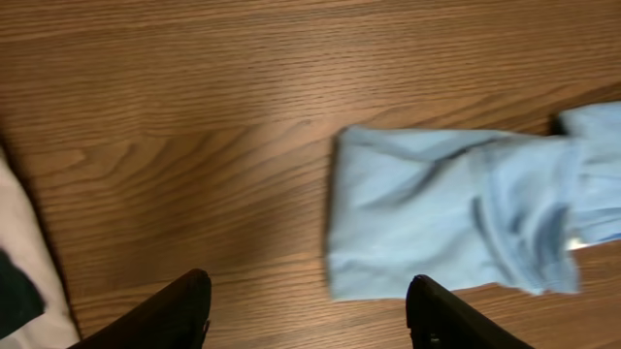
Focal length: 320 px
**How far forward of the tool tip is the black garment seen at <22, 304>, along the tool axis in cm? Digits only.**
9.8

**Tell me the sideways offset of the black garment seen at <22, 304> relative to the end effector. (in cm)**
left 21.9

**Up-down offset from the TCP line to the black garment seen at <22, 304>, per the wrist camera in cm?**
down 12.1

